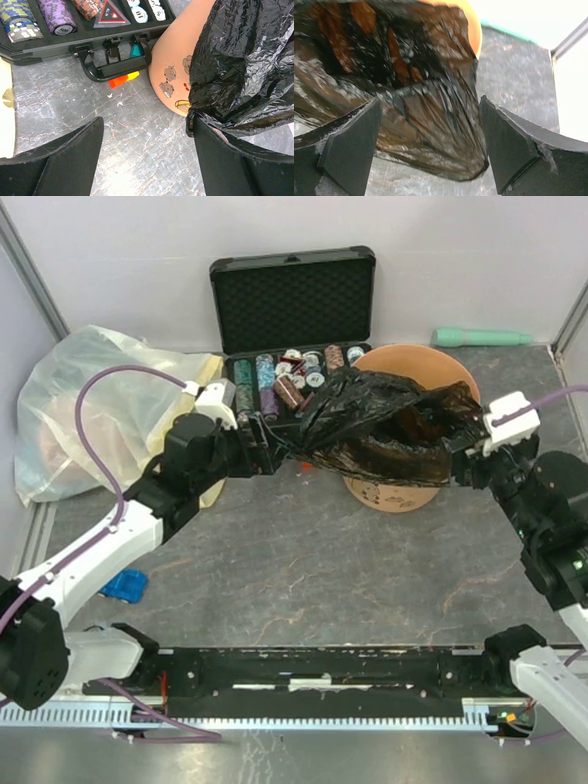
Moving straight along its axis, the tool tip reaches the level of the bag at (x=348, y=48) after 141 millimetres.
For the fingers to line up with the bag at (x=348, y=48), the hand should shift 117 millimetres to the left.
